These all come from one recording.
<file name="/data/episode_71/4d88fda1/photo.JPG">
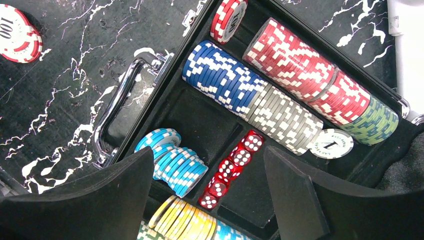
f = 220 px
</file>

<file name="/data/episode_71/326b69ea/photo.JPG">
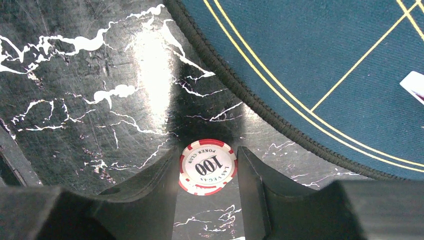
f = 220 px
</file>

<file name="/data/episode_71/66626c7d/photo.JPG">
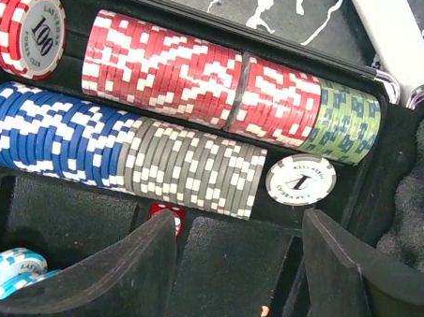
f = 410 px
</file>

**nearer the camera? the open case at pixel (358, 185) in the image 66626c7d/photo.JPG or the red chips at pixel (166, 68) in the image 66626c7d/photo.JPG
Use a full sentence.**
The nearer to the camera, of the open case at pixel (358, 185) in the image 66626c7d/photo.JPG and the red chips at pixel (166, 68) in the image 66626c7d/photo.JPG, is the red chips.

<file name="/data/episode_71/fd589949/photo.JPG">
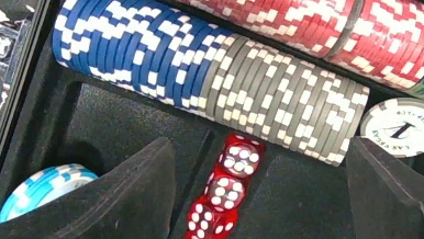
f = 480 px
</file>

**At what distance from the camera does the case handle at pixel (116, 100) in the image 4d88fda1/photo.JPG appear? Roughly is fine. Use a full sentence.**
From the look of it, the case handle at pixel (116, 100) in the image 4d88fda1/photo.JPG is 22 cm from the camera.

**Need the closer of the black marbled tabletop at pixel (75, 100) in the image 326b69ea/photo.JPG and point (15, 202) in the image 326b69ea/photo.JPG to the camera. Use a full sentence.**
In the depth comparison of the black marbled tabletop at pixel (75, 100) in the image 326b69ea/photo.JPG and point (15, 202) in the image 326b69ea/photo.JPG, the closer one is point (15, 202) in the image 326b69ea/photo.JPG.

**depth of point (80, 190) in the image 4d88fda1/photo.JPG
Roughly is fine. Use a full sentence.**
The image puts point (80, 190) in the image 4d88fda1/photo.JPG at a depth of 7 cm.

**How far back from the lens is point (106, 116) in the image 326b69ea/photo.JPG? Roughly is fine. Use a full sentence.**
The z-distance from the camera to point (106, 116) in the image 326b69ea/photo.JPG is 15 cm.

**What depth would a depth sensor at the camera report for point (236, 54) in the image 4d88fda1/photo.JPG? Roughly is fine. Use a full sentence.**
Looking through the camera, point (236, 54) in the image 4d88fda1/photo.JPG is about 19 cm away.

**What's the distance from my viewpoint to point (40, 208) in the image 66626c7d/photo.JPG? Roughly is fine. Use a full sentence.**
Point (40, 208) in the image 66626c7d/photo.JPG lies at roughly 23 cm from the camera.

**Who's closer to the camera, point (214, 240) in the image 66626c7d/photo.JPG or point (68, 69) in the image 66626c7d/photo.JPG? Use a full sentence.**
Comparing how far point (214, 240) in the image 66626c7d/photo.JPG and point (68, 69) in the image 66626c7d/photo.JPG are from the camera, the nearer is point (68, 69) in the image 66626c7d/photo.JPG.

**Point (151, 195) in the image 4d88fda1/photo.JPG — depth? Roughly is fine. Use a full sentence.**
The depth of point (151, 195) in the image 4d88fda1/photo.JPG is 23 cm.

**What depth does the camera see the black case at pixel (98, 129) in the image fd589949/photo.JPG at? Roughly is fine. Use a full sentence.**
The black case at pixel (98, 129) in the image fd589949/photo.JPG appears at a camera distance of 24 cm.

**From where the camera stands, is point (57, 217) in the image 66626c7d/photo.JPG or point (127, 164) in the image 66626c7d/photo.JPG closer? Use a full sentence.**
Between point (57, 217) in the image 66626c7d/photo.JPG and point (127, 164) in the image 66626c7d/photo.JPG, the one closer to the camera is point (127, 164) in the image 66626c7d/photo.JPG.

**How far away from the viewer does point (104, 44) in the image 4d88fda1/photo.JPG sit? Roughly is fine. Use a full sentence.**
Looking through the camera, point (104, 44) in the image 4d88fda1/photo.JPG is about 21 cm away.

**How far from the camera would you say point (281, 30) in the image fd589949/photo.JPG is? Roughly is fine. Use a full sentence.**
The depth at point (281, 30) in the image fd589949/photo.JPG is 19 cm.

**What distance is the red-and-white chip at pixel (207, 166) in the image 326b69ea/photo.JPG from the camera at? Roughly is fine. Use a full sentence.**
The estimated depth of the red-and-white chip at pixel (207, 166) in the image 326b69ea/photo.JPG from the camera is 15 cm.

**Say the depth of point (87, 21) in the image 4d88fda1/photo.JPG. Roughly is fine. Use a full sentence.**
The camera sees point (87, 21) in the image 4d88fda1/photo.JPG at a depth of 20 cm.

